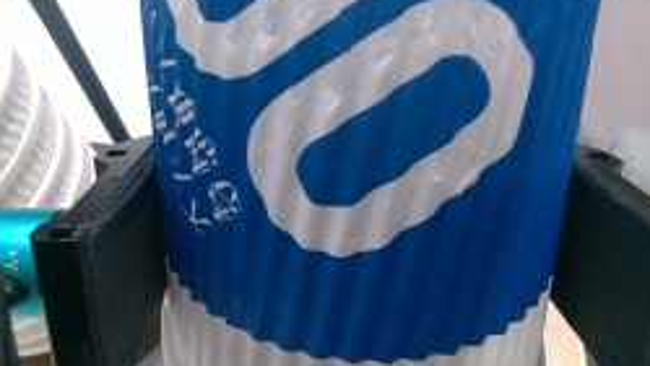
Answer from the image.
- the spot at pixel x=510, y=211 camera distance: 70mm
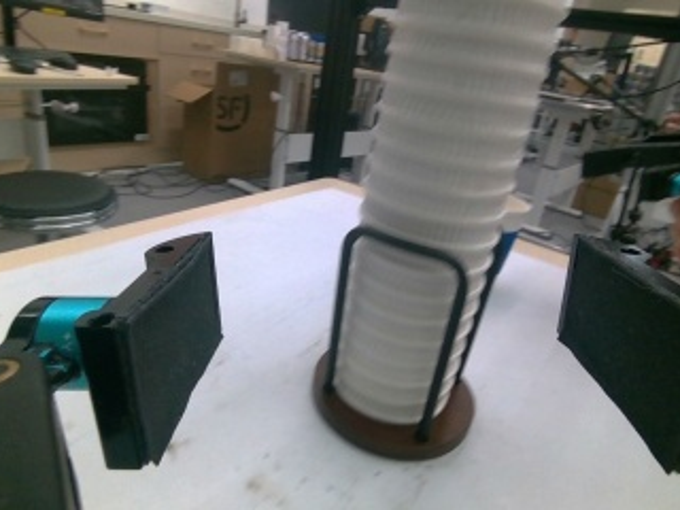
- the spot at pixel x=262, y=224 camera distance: 556mm
